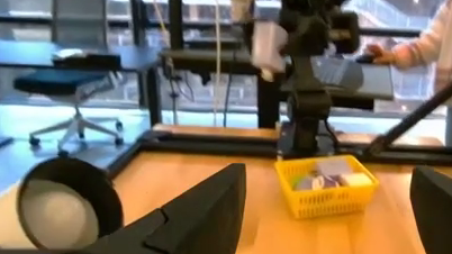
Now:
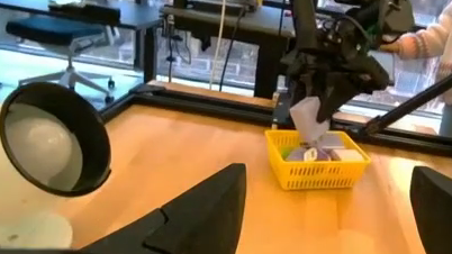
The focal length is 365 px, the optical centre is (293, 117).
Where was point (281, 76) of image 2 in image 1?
[282, 103]
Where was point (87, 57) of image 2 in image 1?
[93, 102]
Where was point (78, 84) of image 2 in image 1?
[87, 130]
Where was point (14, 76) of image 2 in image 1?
[25, 130]
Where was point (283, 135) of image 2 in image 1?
[290, 166]
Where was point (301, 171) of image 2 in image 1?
[311, 199]
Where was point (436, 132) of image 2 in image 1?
[441, 141]
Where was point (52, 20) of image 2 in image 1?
[56, 72]
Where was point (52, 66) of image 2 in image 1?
[60, 116]
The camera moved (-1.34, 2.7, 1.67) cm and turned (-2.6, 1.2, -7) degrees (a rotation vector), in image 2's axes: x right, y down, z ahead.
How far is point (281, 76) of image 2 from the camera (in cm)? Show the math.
In image 1: (282, 103)
Lens distortion: small
Without the rotation = (282, 103) rotated by (2.6, -1.2, 7) degrees = (277, 85)
Disparity in y = 85 − 76 = 9 px, too small to triangulate
Depth ≈ 116.1 cm
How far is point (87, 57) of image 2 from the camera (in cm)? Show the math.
In image 1: (93, 102)
Lens distortion: small
Without the rotation = (93, 102) rotated by (2.6, -1.2, 7) degrees = (86, 60)
Disparity in y = 60 − 57 = 3 px, too small to triangulate
Depth ≈ 339.1 cm
